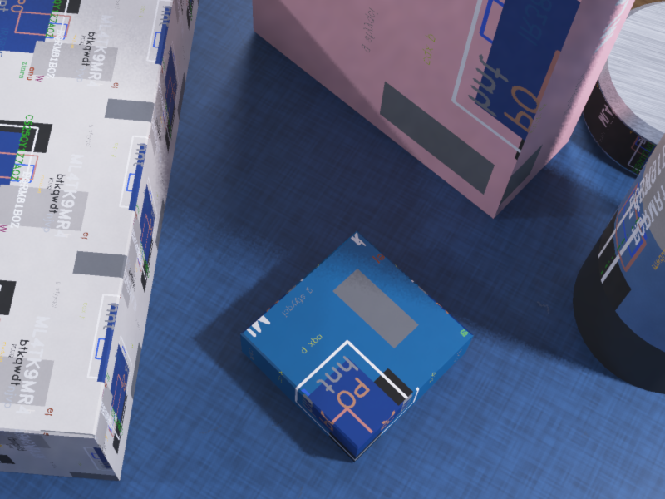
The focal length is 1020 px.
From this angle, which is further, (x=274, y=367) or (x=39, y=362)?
(x=274, y=367)

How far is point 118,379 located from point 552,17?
0.660ft

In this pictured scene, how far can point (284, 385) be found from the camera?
1.337ft

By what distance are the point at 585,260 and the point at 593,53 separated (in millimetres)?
96

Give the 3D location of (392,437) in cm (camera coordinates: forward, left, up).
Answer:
(41.2, -2.4, -7.6)

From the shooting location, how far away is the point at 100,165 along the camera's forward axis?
39.0 centimetres

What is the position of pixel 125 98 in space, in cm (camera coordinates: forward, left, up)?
(40.4, 8.2, 6.0)

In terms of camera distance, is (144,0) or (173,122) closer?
(144,0)

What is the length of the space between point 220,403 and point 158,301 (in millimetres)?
53

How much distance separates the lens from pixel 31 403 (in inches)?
13.69

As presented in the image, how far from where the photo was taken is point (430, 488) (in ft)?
1.32

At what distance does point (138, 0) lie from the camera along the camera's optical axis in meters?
0.43

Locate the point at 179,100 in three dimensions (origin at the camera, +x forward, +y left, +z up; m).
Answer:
(0.470, 0.070, 0.069)

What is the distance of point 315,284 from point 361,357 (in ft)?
0.12

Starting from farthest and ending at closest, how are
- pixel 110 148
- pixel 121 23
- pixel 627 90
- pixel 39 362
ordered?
pixel 627 90, pixel 121 23, pixel 110 148, pixel 39 362

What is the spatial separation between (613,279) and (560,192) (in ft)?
0.28

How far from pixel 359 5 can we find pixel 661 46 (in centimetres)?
14.5

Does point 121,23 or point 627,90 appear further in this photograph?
point 627,90

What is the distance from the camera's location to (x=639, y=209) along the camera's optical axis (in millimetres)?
359

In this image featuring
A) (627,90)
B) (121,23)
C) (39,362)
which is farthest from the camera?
(627,90)

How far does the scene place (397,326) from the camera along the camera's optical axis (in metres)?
0.41

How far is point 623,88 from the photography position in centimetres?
45.1

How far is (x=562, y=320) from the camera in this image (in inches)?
17.25
